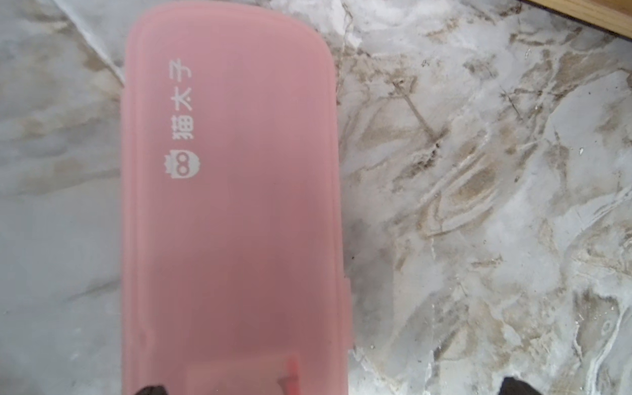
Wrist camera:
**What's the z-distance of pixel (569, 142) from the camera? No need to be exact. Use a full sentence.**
From where the picture was taken, pixel (569, 142) is about 0.18 meters away.

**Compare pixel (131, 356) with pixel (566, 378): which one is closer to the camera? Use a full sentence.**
In this photo, of pixel (131, 356) and pixel (566, 378), the one closer to the camera is pixel (131, 356).

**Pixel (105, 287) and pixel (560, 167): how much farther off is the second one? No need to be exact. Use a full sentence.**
Taking pixel (105, 287) as the reference, pixel (560, 167) is farther away by 0.05 meters.

